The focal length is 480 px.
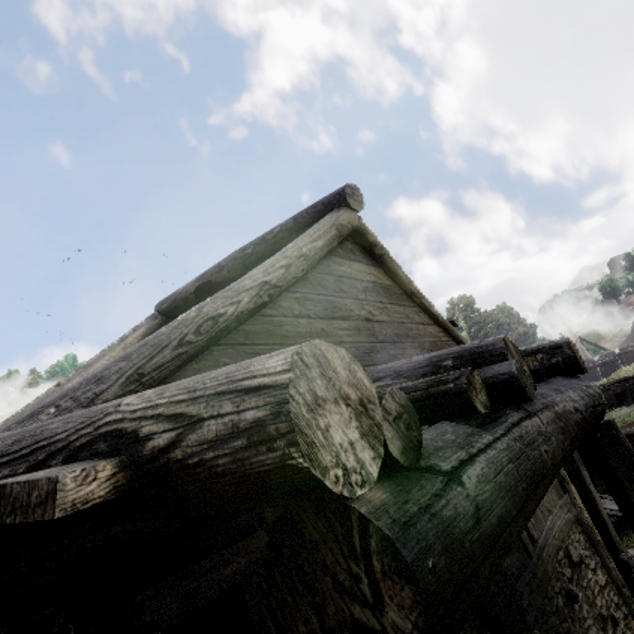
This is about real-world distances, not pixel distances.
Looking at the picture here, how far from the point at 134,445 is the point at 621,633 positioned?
383 inches

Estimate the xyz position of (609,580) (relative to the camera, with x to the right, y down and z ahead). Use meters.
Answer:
(5.40, 4.86, 8.62)

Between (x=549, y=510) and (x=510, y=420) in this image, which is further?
(x=549, y=510)

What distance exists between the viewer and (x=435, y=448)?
185 cm

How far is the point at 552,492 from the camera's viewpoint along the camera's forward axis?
865 cm

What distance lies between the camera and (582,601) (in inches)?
292

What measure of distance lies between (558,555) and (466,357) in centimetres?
623

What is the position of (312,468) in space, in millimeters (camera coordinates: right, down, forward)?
(-4, 375, 1248)

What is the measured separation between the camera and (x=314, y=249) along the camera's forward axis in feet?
19.0

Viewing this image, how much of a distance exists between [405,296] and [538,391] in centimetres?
435

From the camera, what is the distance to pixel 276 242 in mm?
7634

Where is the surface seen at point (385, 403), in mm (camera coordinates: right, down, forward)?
(237, 288, 1616)

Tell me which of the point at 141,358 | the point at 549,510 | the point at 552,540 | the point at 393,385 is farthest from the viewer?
the point at 549,510

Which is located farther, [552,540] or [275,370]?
[552,540]

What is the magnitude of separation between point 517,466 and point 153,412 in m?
1.45

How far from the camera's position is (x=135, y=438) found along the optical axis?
1641 mm

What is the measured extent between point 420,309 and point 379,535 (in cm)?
695

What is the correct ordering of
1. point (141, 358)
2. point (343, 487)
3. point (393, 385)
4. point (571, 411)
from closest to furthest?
1. point (343, 487)
2. point (393, 385)
3. point (571, 411)
4. point (141, 358)

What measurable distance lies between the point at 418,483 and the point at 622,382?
35.6 m

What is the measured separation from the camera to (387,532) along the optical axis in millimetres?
1294

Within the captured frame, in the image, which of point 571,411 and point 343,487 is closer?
point 343,487

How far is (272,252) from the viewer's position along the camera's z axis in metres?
7.80

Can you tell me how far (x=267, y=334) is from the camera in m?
4.96
